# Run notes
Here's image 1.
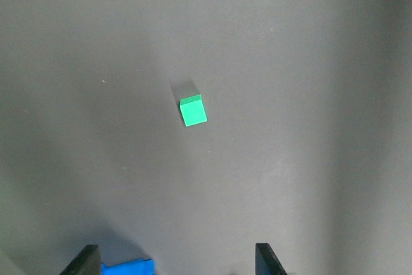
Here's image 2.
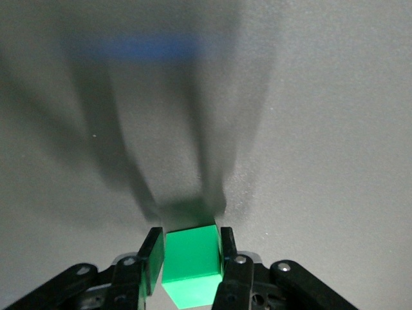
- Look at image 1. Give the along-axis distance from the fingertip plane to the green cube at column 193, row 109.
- Roughly 0.255 meters ahead of the tips.
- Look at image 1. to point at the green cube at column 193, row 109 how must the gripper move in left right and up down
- Jog 0.007 meters to the right and 0.119 meters up.
